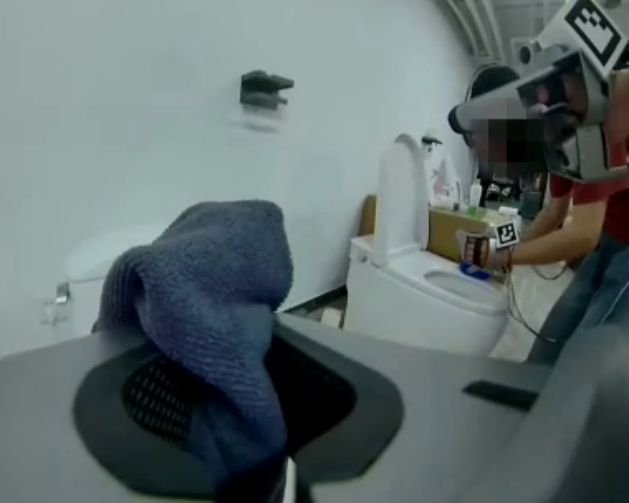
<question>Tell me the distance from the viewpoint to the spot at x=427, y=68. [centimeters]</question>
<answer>182.0 cm</answer>
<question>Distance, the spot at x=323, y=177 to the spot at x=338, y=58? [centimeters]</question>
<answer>58.8 cm</answer>
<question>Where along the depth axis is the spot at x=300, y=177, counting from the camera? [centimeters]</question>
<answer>105.7 cm</answer>
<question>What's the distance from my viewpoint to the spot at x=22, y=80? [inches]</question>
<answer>8.9 in</answer>
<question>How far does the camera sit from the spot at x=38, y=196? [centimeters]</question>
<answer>37.2 cm</answer>
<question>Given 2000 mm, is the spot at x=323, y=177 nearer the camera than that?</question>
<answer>yes</answer>
